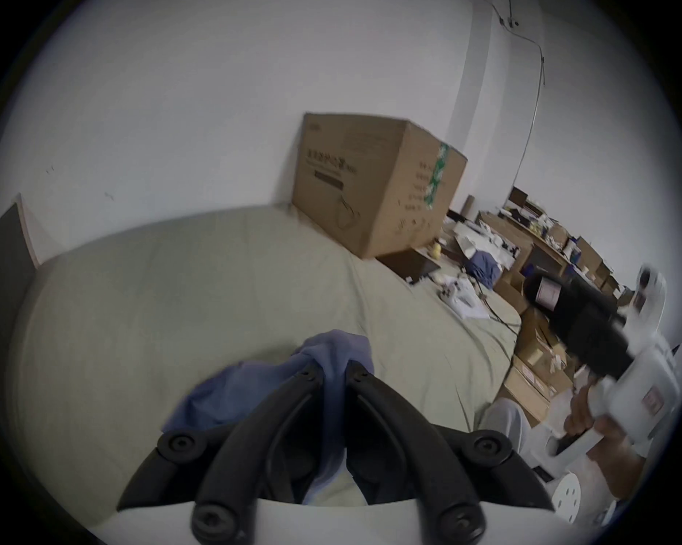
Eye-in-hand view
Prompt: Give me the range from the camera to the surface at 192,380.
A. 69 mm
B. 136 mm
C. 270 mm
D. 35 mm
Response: C

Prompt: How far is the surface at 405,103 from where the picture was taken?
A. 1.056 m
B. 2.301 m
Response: A

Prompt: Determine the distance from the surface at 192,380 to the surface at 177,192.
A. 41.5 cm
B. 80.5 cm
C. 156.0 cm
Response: B

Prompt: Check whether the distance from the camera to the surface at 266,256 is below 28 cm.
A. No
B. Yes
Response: A

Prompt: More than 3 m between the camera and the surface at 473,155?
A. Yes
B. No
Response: B

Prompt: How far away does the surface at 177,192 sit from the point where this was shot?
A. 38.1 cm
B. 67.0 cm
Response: B

